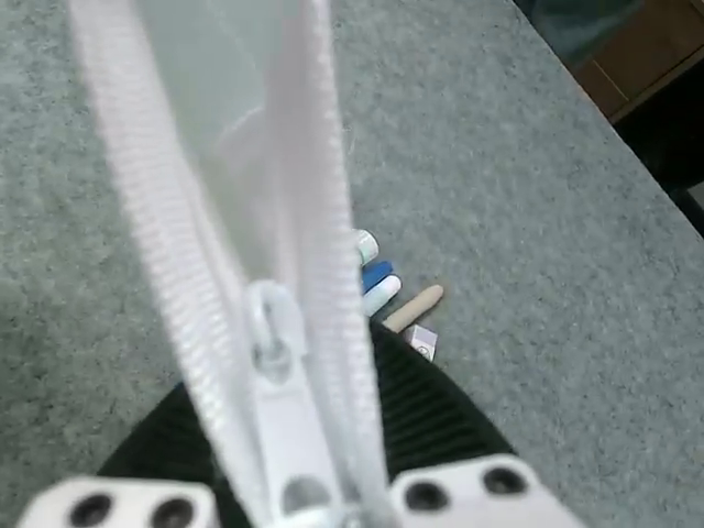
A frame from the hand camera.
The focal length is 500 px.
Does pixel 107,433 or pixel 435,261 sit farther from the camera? Pixel 435,261
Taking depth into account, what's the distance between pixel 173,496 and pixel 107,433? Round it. Approx. 0.18 metres
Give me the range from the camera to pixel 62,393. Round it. Approx. 0.23 metres
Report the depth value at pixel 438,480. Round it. Approx. 0.08 metres
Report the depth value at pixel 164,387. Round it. Approx. 0.24 metres
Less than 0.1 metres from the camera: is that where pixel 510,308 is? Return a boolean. False
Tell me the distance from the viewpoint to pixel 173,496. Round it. Approx. 0.07 metres
